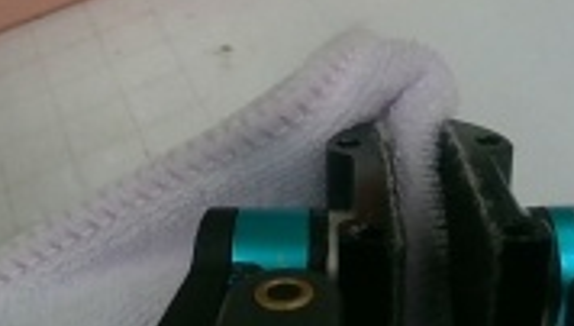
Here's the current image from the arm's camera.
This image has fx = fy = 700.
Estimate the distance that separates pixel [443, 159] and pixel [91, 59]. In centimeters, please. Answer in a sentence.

I get 19.7 cm.

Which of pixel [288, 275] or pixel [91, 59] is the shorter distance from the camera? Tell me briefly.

pixel [288, 275]

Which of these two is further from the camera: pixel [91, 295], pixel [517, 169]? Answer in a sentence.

Pixel [517, 169] is farther.

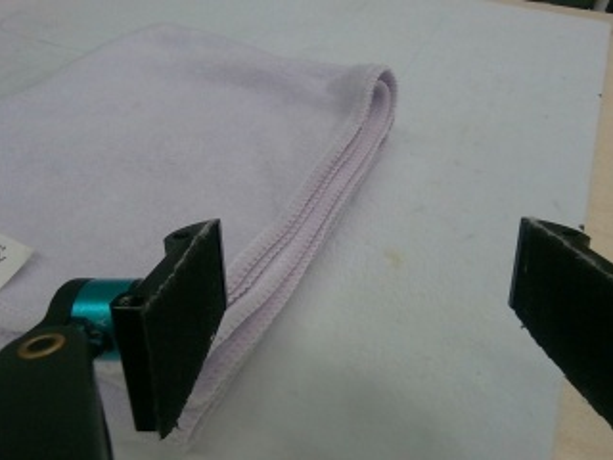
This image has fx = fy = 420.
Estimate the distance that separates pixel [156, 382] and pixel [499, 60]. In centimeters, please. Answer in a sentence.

I get 30.9 cm.

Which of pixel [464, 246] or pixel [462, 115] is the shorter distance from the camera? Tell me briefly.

pixel [464, 246]

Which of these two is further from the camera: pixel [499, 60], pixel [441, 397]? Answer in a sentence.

Pixel [499, 60] is farther.

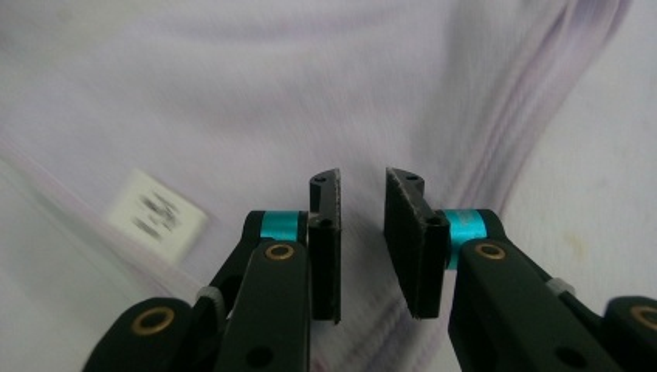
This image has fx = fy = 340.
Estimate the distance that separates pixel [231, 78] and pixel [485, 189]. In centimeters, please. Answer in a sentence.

I get 13.6 cm.

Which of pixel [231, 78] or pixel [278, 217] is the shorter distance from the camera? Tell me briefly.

pixel [278, 217]

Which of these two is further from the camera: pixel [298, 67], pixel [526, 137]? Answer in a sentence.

Pixel [298, 67] is farther.

